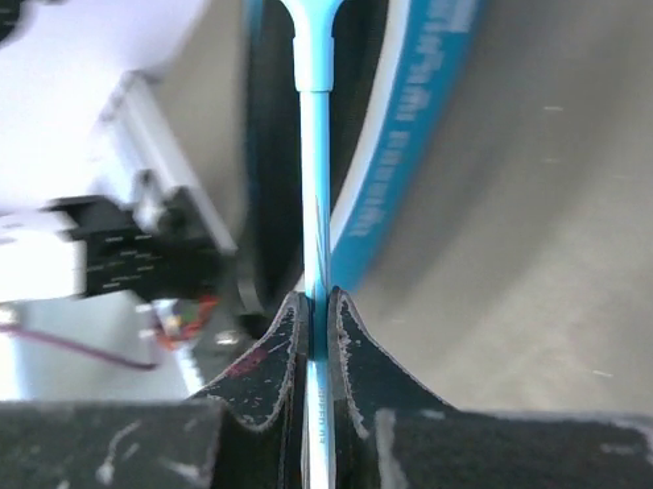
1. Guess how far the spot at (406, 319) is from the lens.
15.3 in
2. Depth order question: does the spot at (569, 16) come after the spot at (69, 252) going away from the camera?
no
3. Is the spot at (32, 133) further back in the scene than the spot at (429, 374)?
yes
